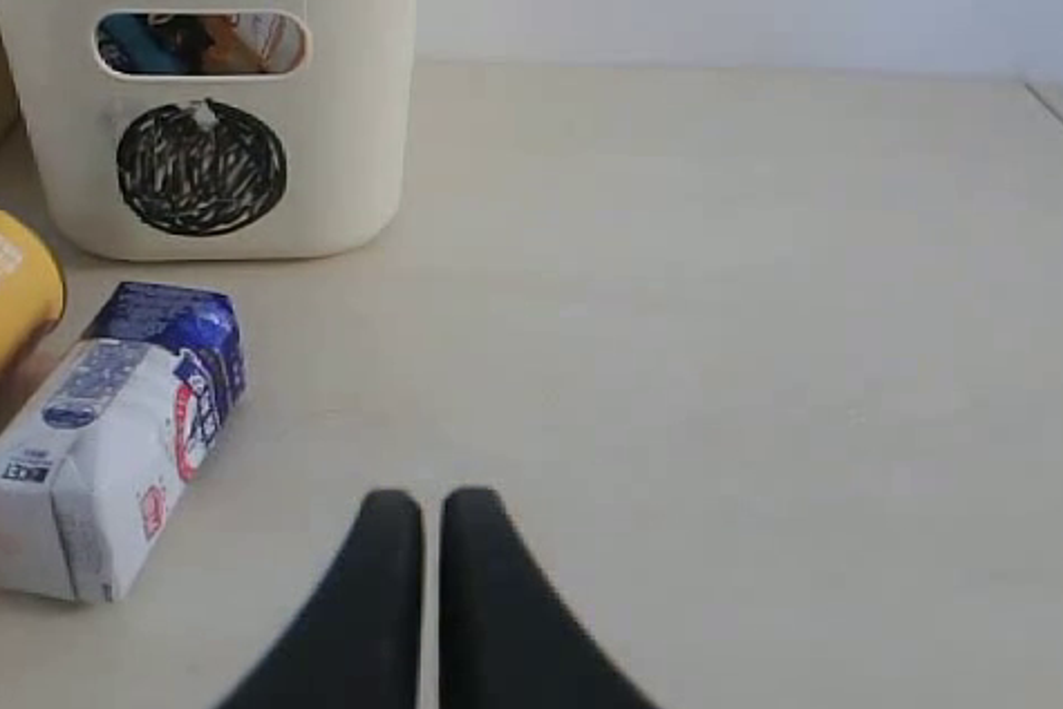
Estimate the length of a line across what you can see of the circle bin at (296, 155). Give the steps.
Physical span ≈ 15.6 cm
Edges: (3, 30), (412, 30)
Span in the image = 412 - 3 = 409 px
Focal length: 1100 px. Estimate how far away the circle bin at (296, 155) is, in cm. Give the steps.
Distance = focal length · physical span / span in the image = 1100 · 15.6 / 409 = 42.0 cm
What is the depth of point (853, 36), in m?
0.664
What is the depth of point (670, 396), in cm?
41.9
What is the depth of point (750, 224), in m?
0.527
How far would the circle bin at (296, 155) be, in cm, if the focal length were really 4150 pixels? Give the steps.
Distance = focal length · physical span / span in the image = 4150 · 15.6 / 409 = 158.3 cm
